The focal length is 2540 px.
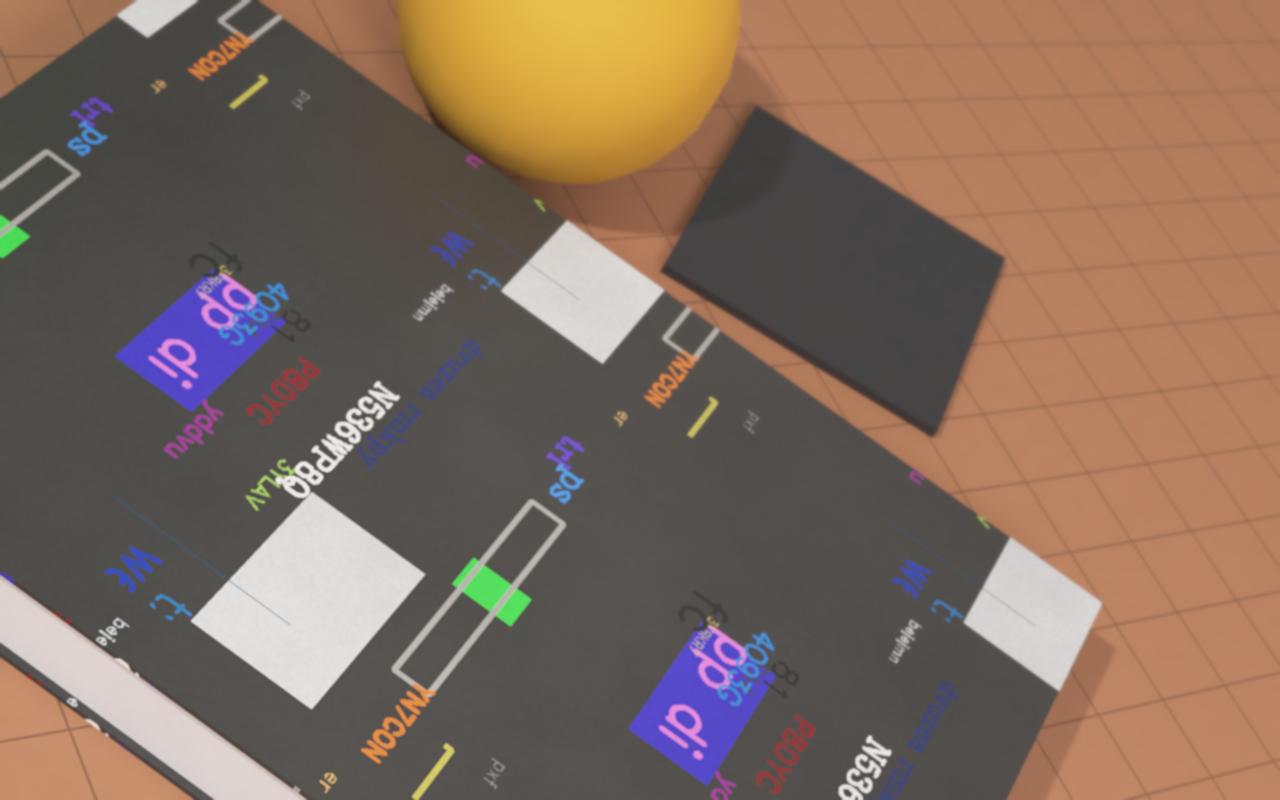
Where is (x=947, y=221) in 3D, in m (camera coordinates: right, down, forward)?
(0.066, -0.038, 0.545)

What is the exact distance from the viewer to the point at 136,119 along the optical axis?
0.434m

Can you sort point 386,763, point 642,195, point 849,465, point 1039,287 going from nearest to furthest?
point 386,763 → point 849,465 → point 642,195 → point 1039,287

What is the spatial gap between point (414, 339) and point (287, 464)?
0.040m

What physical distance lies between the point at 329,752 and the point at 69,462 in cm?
6.0

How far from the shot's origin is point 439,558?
1.309 ft

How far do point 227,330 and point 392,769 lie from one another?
0.274 ft

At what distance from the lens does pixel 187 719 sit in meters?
0.365

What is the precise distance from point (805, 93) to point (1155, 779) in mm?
174

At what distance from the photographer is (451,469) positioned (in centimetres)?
41.2

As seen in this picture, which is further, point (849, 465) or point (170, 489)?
point (849, 465)

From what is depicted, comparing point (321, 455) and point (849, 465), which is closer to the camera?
point (321, 455)

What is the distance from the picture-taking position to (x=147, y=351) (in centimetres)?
40.1

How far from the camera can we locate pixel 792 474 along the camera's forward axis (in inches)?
17.57

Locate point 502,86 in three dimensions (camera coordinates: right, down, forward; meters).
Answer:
(-0.025, -0.057, 0.458)

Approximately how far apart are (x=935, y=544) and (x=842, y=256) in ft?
0.287

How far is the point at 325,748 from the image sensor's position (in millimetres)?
366

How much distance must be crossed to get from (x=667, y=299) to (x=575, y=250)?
0.019 meters

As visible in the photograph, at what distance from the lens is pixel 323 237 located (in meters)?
0.435

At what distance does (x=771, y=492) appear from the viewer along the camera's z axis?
1.447 ft

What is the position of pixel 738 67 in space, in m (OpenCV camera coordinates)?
(0.021, -0.072, 0.549)

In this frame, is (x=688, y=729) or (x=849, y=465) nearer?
(x=688, y=729)

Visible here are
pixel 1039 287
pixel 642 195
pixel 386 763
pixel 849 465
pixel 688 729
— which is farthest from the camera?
pixel 1039 287
